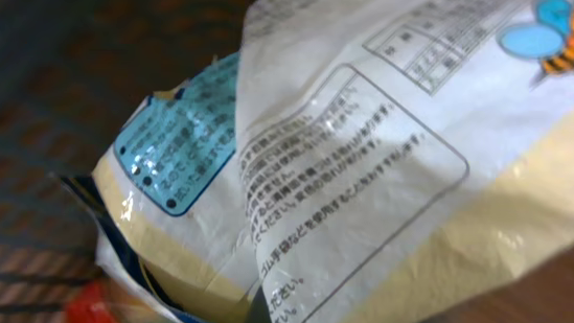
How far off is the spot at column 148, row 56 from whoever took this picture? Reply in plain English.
The spot at column 148, row 56 sits about 305 mm away.
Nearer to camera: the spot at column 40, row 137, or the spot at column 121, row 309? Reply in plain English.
Going with the spot at column 40, row 137.
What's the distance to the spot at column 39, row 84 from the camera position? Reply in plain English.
Maybe 247 mm.
